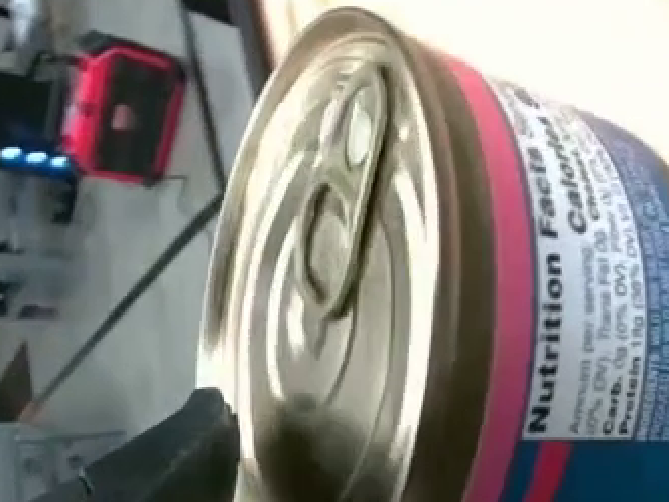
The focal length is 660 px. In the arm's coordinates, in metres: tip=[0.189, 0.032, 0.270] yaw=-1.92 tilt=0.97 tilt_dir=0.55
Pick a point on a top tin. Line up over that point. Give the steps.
Top tin: pixel (516, 287)
Going straight down, the gripper lands at: (418, 423)
Error right in the image: about 0.038 m
Error up in the image: about 0.014 m
Image right, in the arm's axes = (cos(yaw), sin(yaw)) = (cos(-1.92), sin(-1.92)) = (-0.342, -0.940)
Image up, in the arm's axes = (-sin(yaw), cos(yaw)) = (0.940, -0.342)
Move = error right * image right + error up * image up = 0.038 * (-0.342, -0.940) + 0.014 * (0.940, -0.342) = (0.000, -0.041) m
Target = tip + move = (0.189, 0.032) + (0.000, -0.041) = (0.189, -0.009) m
Distance to move = sqrt(0.000^2 + (-0.041)^2) = 0.041 m
Lined up to begin with (within 0.02 m)? 0.041 >= 0.02, so no
